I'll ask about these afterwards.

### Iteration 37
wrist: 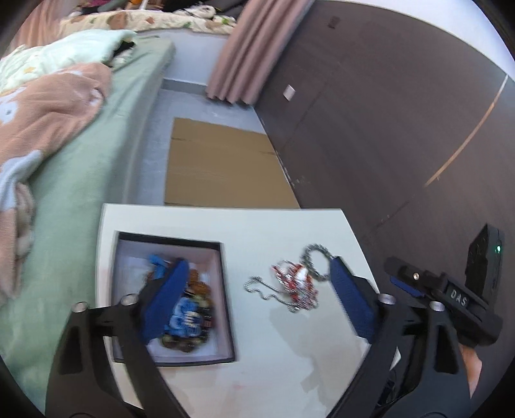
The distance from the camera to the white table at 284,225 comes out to 323 millimeters.
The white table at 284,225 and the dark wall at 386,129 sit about 656 millimeters from each other.

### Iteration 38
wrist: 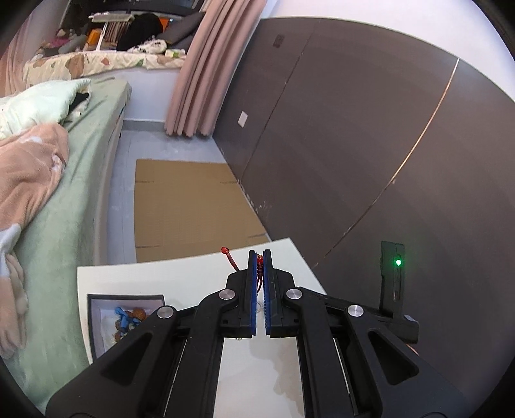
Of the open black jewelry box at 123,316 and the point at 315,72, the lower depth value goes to the open black jewelry box at 123,316.
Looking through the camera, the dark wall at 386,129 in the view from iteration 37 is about 624 millimeters away.
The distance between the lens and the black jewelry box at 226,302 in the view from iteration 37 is 160 millimeters.
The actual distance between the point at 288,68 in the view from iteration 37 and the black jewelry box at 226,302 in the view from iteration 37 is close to 1548 millimeters.
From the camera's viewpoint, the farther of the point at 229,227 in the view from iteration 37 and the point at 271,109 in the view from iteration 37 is the point at 271,109 in the view from iteration 37.
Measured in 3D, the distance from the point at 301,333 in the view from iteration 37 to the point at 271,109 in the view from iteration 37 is 1497 millimeters.
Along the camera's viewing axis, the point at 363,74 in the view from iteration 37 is 682 millimeters out.
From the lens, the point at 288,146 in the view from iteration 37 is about 1193 millimeters away.
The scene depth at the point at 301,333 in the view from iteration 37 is 221 millimeters.
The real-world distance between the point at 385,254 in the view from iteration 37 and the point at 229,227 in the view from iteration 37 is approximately 649 millimeters.
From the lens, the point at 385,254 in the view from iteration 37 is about 623 millimeters away.
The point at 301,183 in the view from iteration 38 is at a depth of 905 millimeters.
